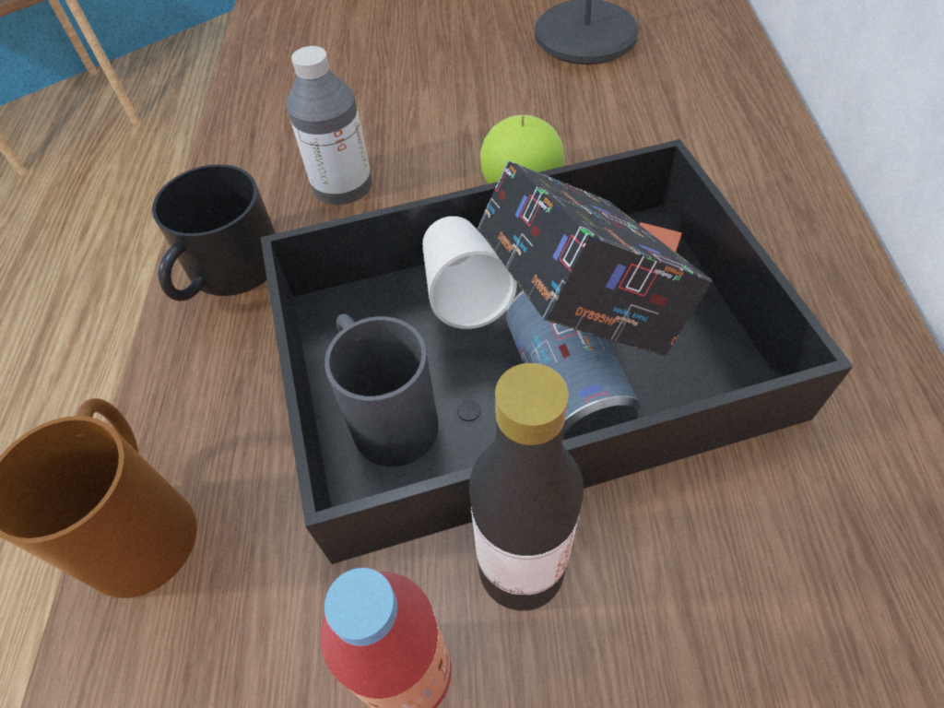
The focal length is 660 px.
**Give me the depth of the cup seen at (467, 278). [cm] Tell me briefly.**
57.9 centimetres from the camera.

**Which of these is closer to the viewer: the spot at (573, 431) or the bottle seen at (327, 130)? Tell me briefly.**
That would be the spot at (573, 431).

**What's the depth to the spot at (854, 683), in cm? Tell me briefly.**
41.2 centimetres or so.

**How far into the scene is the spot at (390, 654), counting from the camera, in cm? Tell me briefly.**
It's roughly 30.4 centimetres from the lens.

